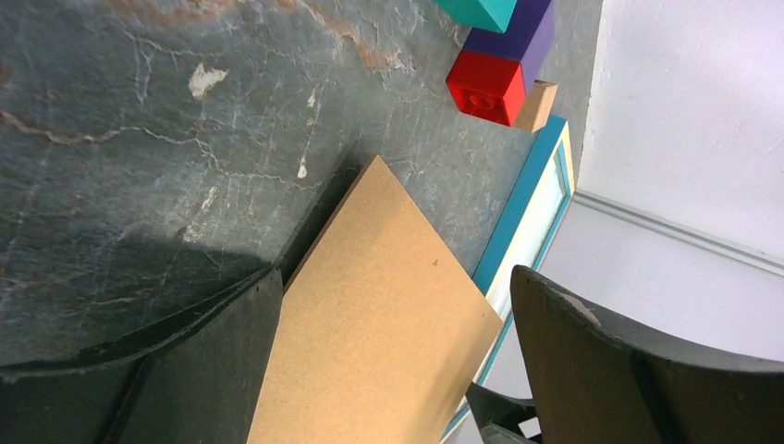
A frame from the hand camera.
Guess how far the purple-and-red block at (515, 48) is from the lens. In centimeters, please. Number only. 19.1
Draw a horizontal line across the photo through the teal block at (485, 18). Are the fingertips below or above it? below
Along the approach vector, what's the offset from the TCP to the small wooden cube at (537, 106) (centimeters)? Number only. 14.0
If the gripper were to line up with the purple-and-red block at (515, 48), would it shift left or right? right
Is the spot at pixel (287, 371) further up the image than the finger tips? no
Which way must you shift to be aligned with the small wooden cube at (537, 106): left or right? right
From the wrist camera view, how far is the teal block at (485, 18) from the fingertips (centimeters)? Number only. 11.2
